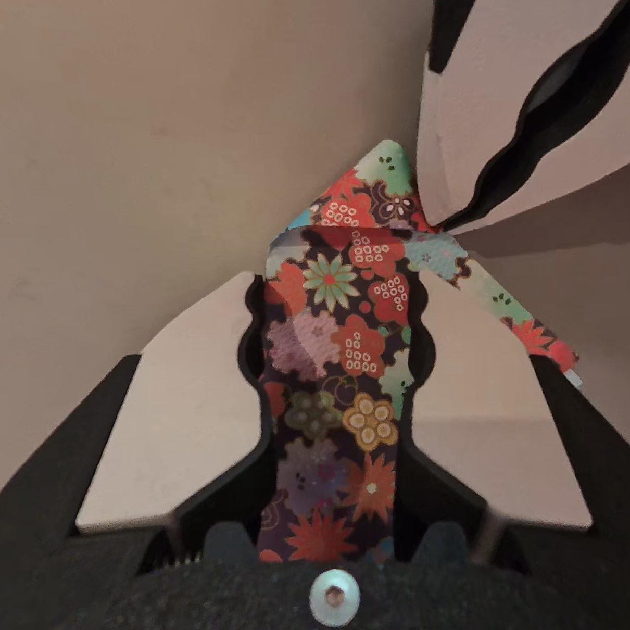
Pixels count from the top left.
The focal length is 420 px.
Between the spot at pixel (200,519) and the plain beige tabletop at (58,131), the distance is 16 centimetres.
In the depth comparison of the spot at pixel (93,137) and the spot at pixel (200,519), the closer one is the spot at pixel (200,519).
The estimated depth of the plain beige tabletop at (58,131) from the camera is 16 centimetres.
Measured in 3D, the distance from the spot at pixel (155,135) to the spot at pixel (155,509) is 14 centimetres.
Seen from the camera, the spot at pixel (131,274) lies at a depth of 15 centimetres.
